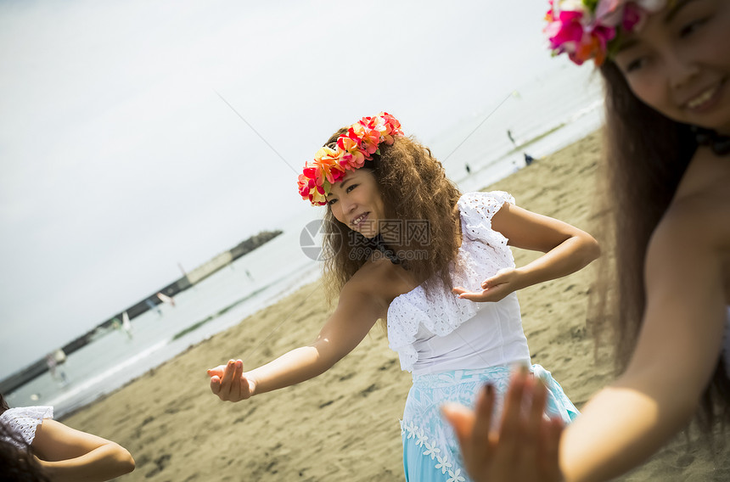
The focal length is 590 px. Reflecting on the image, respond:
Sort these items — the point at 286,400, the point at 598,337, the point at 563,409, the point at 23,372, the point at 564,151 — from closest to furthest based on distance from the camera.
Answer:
the point at 598,337
the point at 563,409
the point at 286,400
the point at 564,151
the point at 23,372

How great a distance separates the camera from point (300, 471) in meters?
5.85

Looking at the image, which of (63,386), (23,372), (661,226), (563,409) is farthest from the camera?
(23,372)

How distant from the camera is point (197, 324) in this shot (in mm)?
20891

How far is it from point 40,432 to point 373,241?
1.70m

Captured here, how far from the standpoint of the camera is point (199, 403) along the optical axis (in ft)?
32.8

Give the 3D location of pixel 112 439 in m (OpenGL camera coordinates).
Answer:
(-4.41, -3.46, -10.38)

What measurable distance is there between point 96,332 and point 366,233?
49720mm

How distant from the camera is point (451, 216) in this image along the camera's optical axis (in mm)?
2957

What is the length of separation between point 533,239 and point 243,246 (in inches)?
2064

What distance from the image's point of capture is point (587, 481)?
88 centimetres

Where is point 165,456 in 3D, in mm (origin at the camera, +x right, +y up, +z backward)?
(-2723, -2943, -8125)

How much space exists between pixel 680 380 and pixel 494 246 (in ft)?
6.22

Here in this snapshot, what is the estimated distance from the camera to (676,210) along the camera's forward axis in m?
1.16

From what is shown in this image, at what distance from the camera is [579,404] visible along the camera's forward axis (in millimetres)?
4477

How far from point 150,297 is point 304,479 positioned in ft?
152

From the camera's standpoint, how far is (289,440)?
6766 mm

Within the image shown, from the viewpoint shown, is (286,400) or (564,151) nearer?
(286,400)

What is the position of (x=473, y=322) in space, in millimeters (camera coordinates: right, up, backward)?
(504, -378, -2768)

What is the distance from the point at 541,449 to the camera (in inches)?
34.4

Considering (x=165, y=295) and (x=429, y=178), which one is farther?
(x=165, y=295)

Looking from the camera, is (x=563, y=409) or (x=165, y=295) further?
(x=165, y=295)

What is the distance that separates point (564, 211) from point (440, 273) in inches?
295
